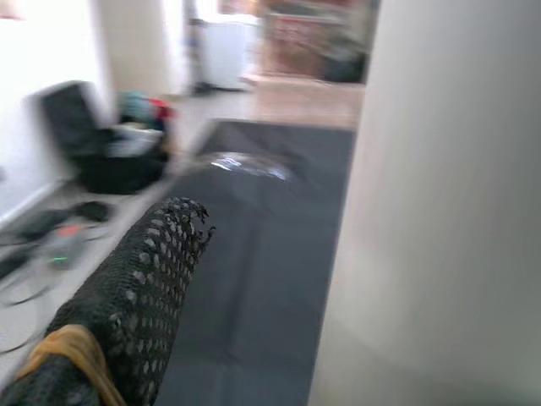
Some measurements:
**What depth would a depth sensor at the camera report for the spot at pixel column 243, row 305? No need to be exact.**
Somewhere near 26 cm.

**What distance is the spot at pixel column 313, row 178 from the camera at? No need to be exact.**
Looks like 45 cm.

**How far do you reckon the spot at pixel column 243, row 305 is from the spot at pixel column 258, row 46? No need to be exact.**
98 cm

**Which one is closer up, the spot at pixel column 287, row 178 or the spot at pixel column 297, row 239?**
It's the spot at pixel column 297, row 239.

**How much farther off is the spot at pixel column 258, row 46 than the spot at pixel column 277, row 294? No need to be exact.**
Around 78 cm deeper.

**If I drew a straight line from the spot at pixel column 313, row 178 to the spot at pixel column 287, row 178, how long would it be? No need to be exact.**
3 cm or so.

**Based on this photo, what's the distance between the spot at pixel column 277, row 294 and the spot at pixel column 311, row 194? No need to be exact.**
Roughly 17 cm in a straight line.

